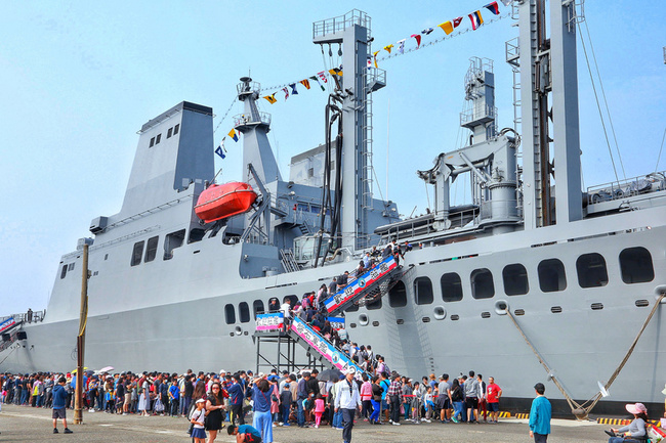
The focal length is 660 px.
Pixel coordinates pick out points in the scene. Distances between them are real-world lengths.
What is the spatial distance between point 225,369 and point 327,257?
6.39m

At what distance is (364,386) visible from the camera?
17.0 meters

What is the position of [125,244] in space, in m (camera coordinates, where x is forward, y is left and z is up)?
(36.50, 11.43, -1.24)

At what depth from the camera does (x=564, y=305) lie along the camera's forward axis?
18.3 meters

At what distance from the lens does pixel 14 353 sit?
44.7m

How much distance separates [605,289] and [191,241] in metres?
20.4

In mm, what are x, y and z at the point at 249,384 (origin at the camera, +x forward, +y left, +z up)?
(20109, 2534, -4943)

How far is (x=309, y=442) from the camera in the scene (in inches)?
547

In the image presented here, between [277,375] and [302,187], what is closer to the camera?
[277,375]

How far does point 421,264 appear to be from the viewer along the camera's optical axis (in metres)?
22.0

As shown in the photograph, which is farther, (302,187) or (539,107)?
(302,187)

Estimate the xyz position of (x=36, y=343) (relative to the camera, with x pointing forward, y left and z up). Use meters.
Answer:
(42.09, 18.84, -7.74)

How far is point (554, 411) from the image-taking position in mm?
18547

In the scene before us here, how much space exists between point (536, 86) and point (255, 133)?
18179mm

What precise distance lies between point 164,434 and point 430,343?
9384 millimetres

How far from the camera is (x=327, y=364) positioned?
2055cm

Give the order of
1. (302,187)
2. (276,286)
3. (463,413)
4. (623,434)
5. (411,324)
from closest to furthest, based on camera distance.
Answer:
(623,434) < (463,413) < (411,324) < (276,286) < (302,187)

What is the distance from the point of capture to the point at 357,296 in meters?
21.9

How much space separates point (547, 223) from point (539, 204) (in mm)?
652

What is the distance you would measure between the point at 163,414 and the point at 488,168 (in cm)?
1464

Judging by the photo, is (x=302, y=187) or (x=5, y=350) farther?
(x=5, y=350)

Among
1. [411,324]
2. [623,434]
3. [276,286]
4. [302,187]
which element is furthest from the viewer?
[302,187]

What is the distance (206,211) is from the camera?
2998cm
